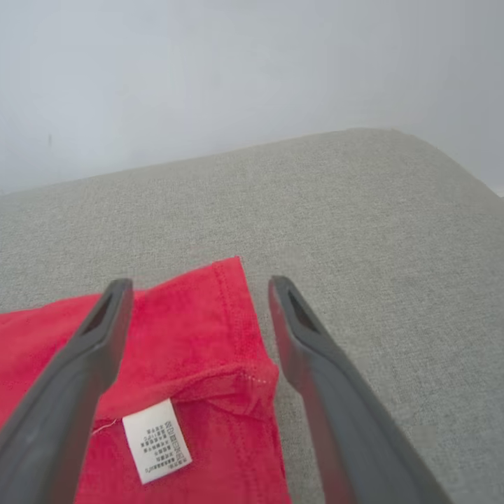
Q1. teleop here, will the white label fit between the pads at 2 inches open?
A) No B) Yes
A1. B)

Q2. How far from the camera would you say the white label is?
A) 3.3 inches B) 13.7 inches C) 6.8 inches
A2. C)

